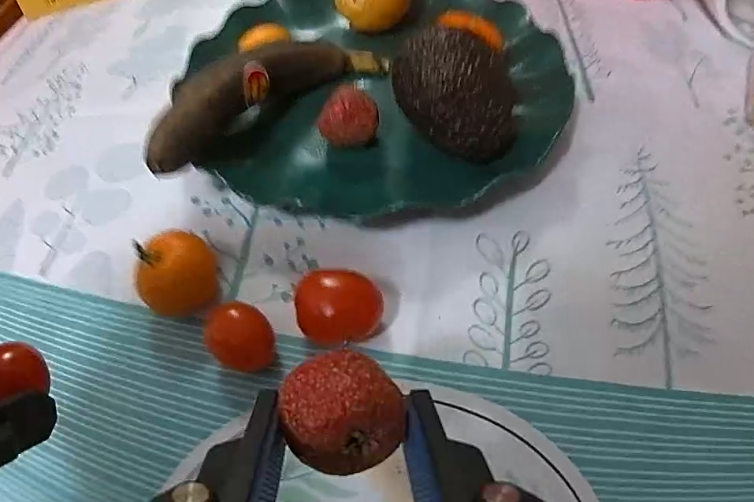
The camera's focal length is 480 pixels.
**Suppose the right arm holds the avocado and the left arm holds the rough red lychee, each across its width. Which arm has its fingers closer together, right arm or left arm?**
Left arm.

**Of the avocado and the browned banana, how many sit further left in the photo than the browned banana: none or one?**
None.

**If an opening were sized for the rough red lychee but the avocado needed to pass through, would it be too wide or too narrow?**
Too narrow.

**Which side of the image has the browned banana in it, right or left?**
Left.

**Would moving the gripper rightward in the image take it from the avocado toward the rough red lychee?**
No.

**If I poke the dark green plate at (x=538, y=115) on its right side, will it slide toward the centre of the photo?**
Yes.

